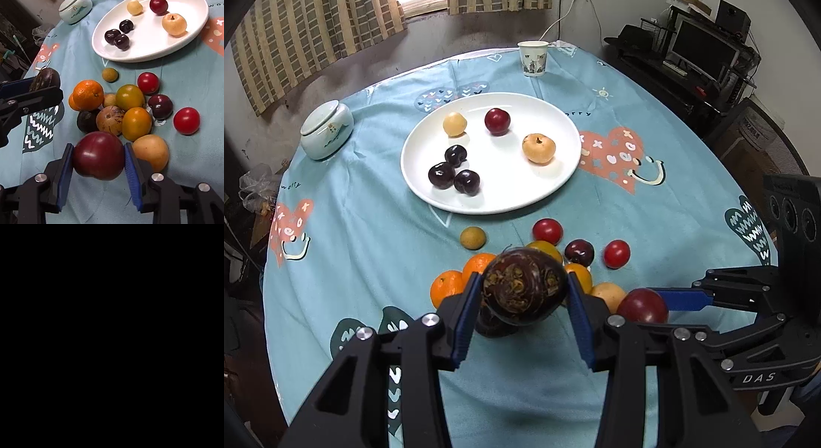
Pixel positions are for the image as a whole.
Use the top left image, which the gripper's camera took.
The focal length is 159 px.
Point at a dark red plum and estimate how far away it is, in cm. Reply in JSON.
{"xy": [99, 155], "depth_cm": 10.2}
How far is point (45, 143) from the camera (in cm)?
30.6
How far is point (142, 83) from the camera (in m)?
0.211
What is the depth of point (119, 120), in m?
0.203
